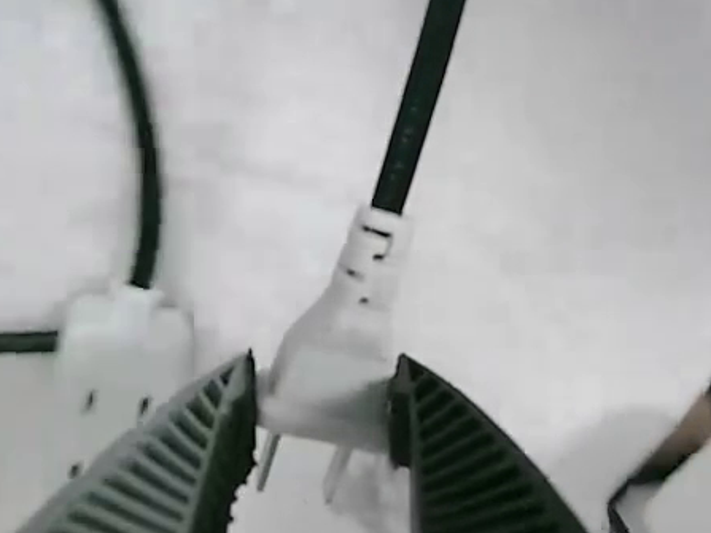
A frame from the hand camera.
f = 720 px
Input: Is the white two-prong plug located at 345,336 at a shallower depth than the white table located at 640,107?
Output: Yep.
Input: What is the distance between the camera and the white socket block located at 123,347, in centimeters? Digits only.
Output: 17.8
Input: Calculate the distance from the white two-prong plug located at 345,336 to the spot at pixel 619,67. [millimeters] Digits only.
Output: 102
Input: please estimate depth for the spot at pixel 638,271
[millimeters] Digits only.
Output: 212
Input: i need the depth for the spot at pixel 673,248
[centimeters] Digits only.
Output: 21.1
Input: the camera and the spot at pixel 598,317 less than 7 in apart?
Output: Nope.
